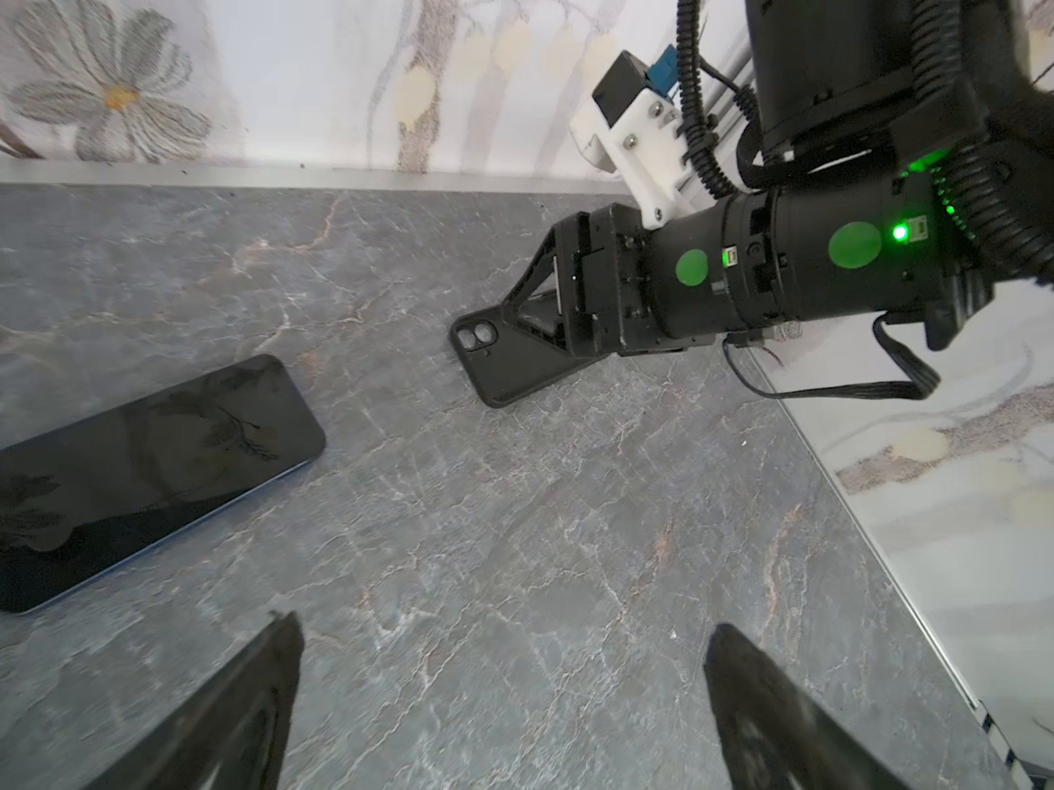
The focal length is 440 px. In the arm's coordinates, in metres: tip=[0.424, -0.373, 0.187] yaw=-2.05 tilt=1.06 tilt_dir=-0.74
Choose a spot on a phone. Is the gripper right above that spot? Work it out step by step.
Phone: at (83, 495)
Going straight down, the gripper lands at: (361, 663)
Offset right in the picture ≈ -0.139 m
Offset up in the picture ≈ 0.064 m
Picture right, in the arm's axes = (cos(yaw), sin(yaw)) = (cos(-2.05), sin(-2.05)) = (-0.461, -0.887)
Picture up, in the arm's axes = (-sin(yaw), cos(yaw)) = (0.887, -0.461)
Move = offset right × picture right + offset up × picture up = -0.139 × (-0.461, -0.887) + 0.064 × (0.887, -0.461) = (0.121, 0.094) m
New position = tip + move = (0.424, -0.373) + (0.121, 0.094) = (0.545, -0.279) m
Distance to move = √(0.121² + 0.094²) = 0.153 m
Lined up (within 0.02 m)? 0.153 ≥ 0.02, so no
